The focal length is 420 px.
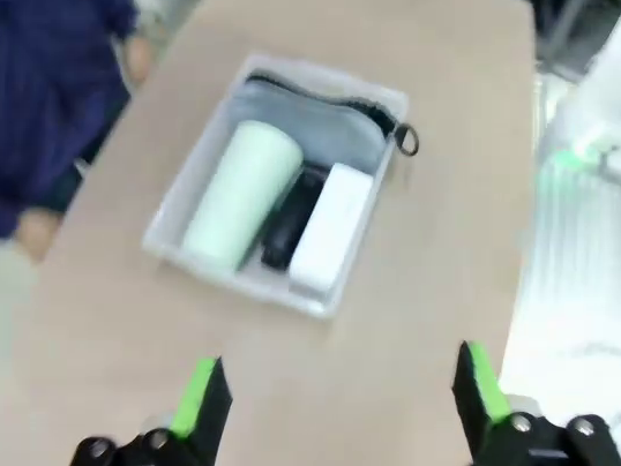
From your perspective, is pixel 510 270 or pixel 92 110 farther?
pixel 92 110

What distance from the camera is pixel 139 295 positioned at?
0.47 meters

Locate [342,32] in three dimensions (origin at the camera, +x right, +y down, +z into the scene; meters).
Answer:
(0.053, -0.330, 0.636)

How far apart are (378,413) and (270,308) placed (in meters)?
0.17

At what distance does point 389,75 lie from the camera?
603 millimetres

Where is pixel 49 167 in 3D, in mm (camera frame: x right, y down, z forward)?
(-375, -94, 515)

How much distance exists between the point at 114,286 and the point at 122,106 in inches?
13.24

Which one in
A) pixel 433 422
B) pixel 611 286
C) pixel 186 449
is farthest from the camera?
pixel 611 286

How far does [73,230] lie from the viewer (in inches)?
19.96

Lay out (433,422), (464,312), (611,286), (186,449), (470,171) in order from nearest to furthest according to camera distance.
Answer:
(186,449) < (433,422) < (464,312) < (470,171) < (611,286)

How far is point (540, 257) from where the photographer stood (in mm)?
640

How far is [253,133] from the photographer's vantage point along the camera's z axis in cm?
46.6

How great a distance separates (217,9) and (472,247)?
57.8 centimetres

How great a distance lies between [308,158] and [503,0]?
1.881 ft

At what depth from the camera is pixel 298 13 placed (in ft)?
2.15

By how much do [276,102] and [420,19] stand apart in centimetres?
37.2

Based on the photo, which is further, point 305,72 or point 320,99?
point 305,72

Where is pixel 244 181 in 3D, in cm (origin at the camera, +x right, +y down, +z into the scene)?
(-7.2, -5.6, 45.0)

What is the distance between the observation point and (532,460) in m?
0.08

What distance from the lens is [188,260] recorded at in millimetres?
430

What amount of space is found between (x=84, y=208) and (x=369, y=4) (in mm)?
579

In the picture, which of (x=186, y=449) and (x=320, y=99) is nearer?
(x=186, y=449)

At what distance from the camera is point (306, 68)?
20.53 inches
